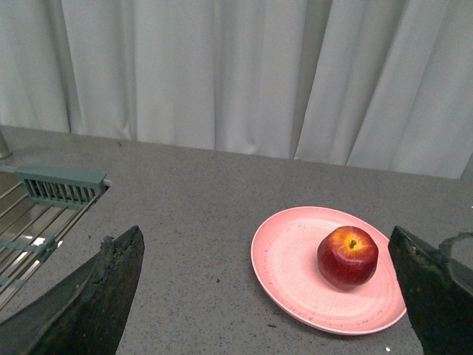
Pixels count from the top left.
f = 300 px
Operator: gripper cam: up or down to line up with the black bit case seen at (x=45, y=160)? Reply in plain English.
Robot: I'd need a view that shows the black bit case, and this one doesn't.
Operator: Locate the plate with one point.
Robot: (x=288, y=267)
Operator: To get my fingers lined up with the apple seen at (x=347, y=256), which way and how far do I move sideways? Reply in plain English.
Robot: Should be 13 cm to the right.
